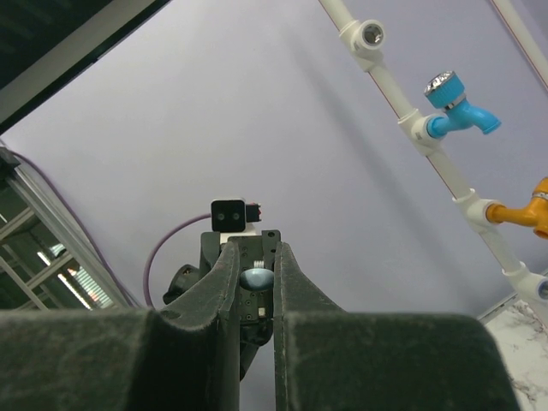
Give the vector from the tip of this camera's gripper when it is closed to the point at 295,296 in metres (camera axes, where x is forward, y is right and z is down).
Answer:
(-0.062, 0.011, 0.003)

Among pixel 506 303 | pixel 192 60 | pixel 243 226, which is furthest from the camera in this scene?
pixel 506 303

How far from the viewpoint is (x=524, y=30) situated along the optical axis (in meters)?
0.663

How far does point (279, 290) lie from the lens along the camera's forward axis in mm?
93

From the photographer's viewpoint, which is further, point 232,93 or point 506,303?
point 506,303

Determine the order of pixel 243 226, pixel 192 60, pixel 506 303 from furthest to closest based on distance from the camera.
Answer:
pixel 506 303 → pixel 192 60 → pixel 243 226

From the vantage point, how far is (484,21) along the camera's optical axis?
677 mm

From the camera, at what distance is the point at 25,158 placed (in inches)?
26.97

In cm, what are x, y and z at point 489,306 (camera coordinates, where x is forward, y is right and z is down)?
(76.6, 49.1, 22.8)

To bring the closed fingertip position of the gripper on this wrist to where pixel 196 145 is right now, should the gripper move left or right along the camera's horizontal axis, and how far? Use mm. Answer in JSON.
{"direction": "left", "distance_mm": 161}

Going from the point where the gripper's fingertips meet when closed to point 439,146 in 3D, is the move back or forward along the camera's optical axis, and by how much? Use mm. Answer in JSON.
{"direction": "forward", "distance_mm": 326}

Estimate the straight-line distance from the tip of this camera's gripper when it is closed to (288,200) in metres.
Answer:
0.572

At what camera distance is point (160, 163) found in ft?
2.303

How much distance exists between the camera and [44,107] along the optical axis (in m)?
0.682

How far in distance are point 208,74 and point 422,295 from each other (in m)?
0.670

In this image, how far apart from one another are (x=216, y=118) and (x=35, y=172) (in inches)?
15.54

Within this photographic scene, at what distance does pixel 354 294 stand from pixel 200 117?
0.508 metres

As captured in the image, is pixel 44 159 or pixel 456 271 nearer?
pixel 44 159

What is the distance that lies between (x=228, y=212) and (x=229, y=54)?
1.369 feet

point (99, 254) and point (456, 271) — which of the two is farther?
point (456, 271)

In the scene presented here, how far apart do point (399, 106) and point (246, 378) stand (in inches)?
26.43

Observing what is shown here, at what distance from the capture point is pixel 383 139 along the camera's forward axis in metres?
0.706

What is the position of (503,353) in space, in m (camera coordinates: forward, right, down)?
(0.615, 0.421, 0.269)

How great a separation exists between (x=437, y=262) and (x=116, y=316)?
2.674ft

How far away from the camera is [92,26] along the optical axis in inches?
89.35

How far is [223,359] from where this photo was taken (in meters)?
0.068

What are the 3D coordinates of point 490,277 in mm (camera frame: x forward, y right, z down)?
(757, 487, 159)
